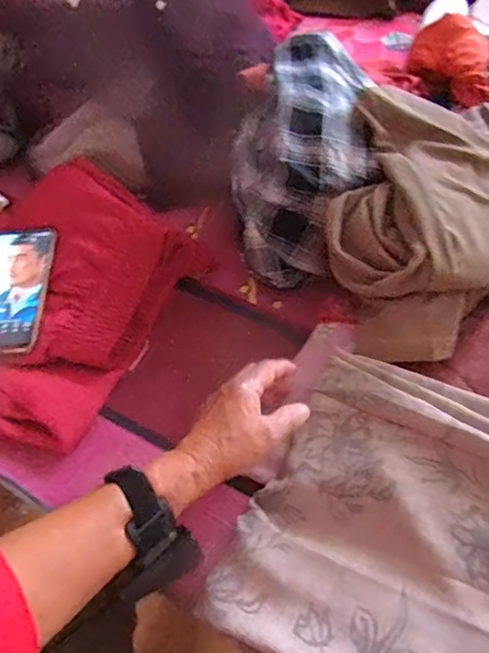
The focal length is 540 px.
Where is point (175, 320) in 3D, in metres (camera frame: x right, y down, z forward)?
(-0.078, -0.007, 0.620)

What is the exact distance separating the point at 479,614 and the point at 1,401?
46.4cm

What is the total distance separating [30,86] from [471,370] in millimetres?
665

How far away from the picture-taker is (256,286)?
2.109 feet

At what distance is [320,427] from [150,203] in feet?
1.245

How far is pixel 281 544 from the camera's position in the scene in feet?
1.522

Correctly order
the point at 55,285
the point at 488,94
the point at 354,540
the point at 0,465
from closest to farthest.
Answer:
the point at 354,540 < the point at 0,465 < the point at 55,285 < the point at 488,94

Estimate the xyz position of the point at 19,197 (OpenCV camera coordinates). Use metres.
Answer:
(-0.281, -0.161, 0.682)

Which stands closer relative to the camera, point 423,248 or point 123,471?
point 123,471

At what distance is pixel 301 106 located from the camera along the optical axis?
605 millimetres

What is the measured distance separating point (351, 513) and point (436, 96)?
70.9 cm

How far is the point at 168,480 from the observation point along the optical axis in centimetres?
40.3

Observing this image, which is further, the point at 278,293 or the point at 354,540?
the point at 278,293

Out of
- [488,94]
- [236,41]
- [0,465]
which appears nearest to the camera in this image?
[0,465]

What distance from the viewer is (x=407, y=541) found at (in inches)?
18.02

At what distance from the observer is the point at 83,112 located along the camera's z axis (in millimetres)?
722

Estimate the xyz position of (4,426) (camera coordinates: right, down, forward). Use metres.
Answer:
(-0.228, 0.095, 0.522)

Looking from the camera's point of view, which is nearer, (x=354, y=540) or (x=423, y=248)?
(x=354, y=540)

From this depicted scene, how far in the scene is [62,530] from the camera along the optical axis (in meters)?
0.368

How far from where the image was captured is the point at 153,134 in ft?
2.352

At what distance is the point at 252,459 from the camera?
0.434m

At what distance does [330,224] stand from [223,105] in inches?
9.50

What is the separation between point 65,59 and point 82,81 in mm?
40
